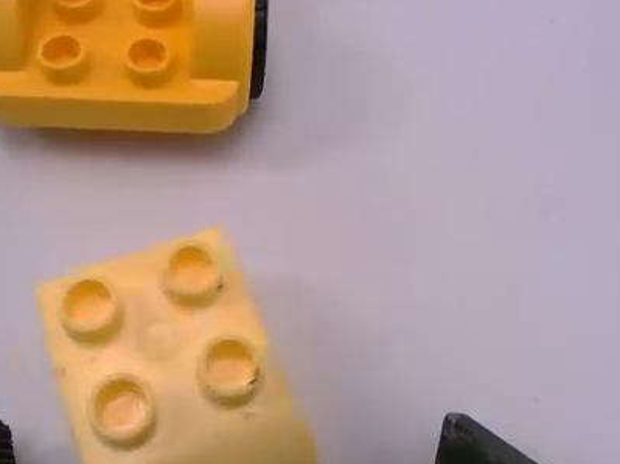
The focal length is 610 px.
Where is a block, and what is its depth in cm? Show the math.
Position in the image: (159, 343)
Opposite edges: (75, 447), (284, 377)
Apparent size = sqrt((284 - 75)^2 + (447 - 377)^2) = 220 px
Physical size ≈ 3.1 cm
Distance from the camera = focal length * physical size / apparent size = 610 * 3.1 / 220 = 8.6 cm
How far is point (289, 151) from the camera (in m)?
0.134
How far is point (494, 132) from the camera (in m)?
0.139
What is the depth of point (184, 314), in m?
0.093
